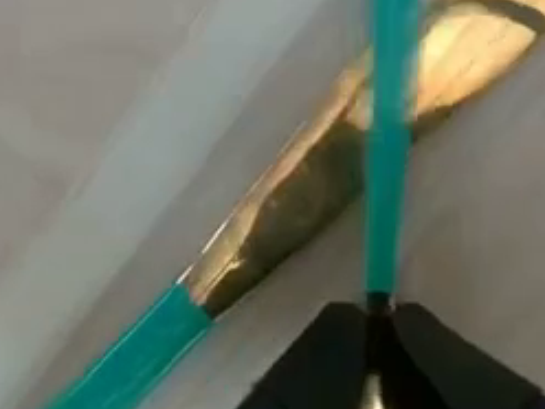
What's the camera depth reading for point [58, 385]? Round it. Answer: Roughly 4 in.
What's the camera depth reading for point [326, 201]? Round it. Answer: Roughly 4 in.
What's the camera depth reading for point [16, 339]? Round it. Answer: Roughly 4 in.
What's the camera depth reading for point [532, 84]? Round it. Answer: Roughly 4 in.
What's the camera depth reading for point [264, 324]? Round it. Answer: Roughly 4 in.
